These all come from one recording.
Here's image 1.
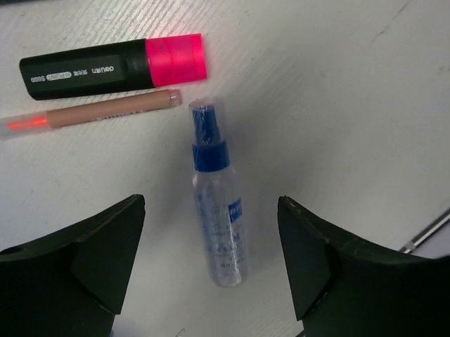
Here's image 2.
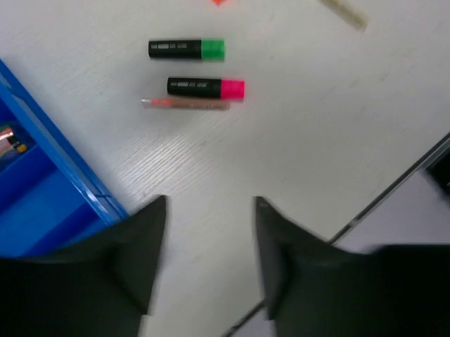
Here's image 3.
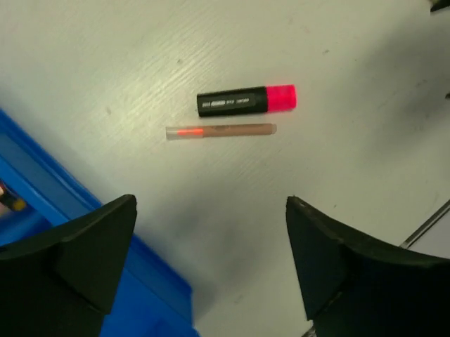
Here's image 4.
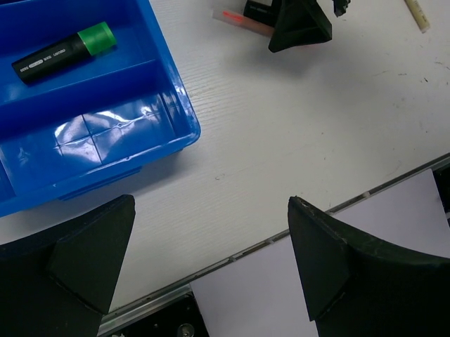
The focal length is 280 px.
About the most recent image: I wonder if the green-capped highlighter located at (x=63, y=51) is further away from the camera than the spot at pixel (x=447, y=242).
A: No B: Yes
A
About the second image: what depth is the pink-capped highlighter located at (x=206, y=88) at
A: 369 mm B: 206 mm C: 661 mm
A
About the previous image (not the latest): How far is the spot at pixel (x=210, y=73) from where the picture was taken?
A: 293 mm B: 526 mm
A
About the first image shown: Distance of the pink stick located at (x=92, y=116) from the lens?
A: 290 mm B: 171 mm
B
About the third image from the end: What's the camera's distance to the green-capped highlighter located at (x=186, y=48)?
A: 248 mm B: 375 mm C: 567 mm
B
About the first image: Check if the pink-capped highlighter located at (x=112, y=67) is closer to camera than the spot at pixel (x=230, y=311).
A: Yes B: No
A
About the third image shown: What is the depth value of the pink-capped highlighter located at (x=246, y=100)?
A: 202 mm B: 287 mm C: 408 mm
B
